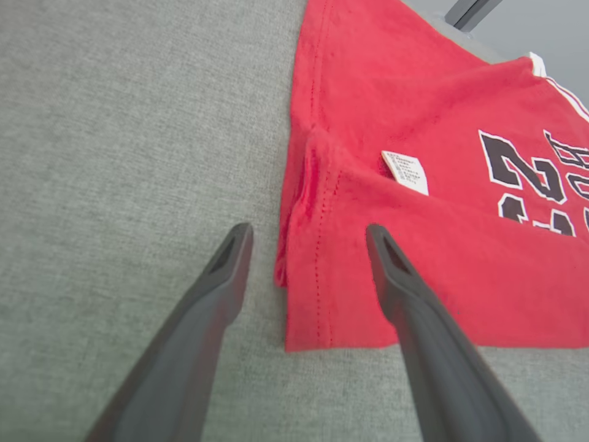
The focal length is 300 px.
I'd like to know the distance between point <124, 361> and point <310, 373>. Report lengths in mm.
69 mm
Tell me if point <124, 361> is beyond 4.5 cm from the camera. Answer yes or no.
yes
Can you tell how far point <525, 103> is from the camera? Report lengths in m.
0.240 m
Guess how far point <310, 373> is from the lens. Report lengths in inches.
4.9 in
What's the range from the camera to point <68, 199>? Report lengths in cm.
12.0 cm
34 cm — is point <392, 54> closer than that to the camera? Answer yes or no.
yes
